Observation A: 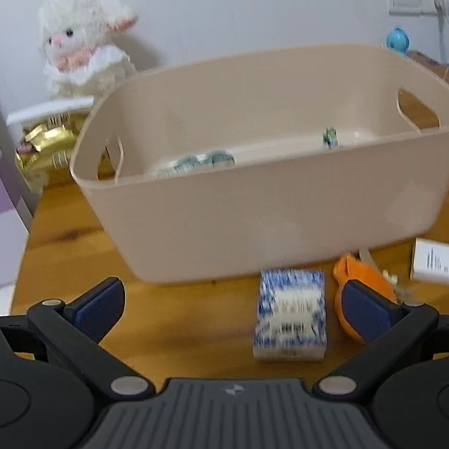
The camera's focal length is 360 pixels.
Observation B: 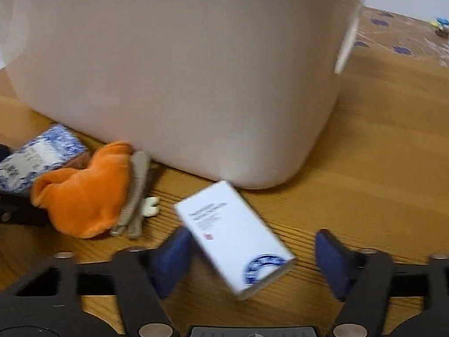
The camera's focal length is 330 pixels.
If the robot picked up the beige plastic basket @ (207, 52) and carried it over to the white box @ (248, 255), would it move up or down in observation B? down
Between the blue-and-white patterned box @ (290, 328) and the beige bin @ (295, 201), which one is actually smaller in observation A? the blue-and-white patterned box
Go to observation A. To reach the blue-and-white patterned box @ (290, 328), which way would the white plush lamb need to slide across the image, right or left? right
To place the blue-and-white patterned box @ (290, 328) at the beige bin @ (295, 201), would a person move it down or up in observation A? up
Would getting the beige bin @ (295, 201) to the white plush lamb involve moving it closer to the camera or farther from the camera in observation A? farther
